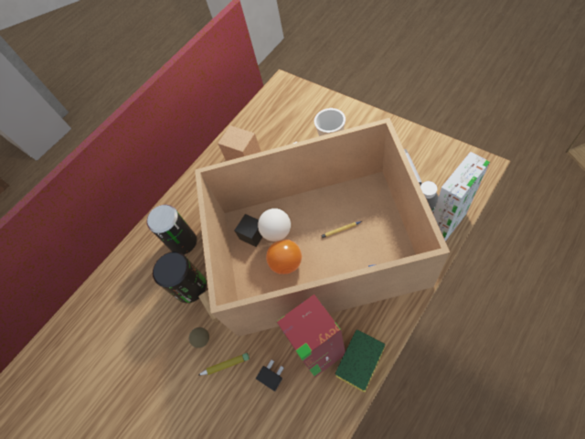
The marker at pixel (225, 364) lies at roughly 781 mm from the camera.
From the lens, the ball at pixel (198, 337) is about 788 mm away.
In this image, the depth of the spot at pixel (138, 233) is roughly 969 mm.
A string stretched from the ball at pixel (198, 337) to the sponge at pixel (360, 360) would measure 309 mm.
